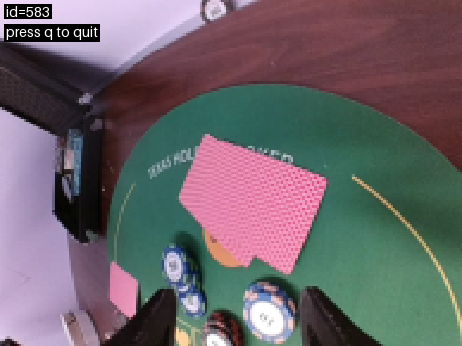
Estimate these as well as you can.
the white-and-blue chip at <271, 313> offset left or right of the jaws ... 0.022 m right
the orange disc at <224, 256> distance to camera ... 0.175 m
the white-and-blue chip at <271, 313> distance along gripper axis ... 0.029 m
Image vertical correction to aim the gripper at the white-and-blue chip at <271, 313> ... down
